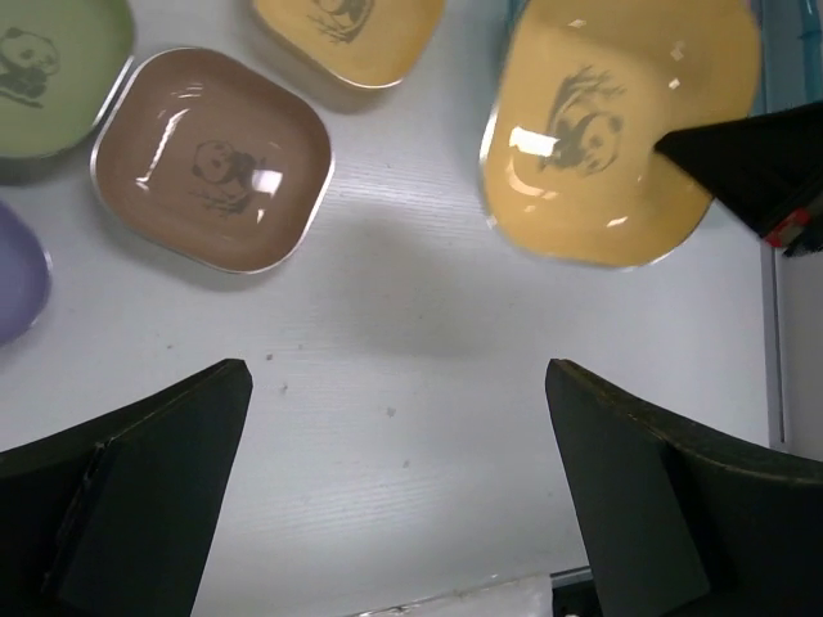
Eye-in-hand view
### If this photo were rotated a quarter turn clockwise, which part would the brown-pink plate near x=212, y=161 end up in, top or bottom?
top

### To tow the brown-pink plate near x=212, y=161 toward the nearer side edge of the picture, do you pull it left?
yes

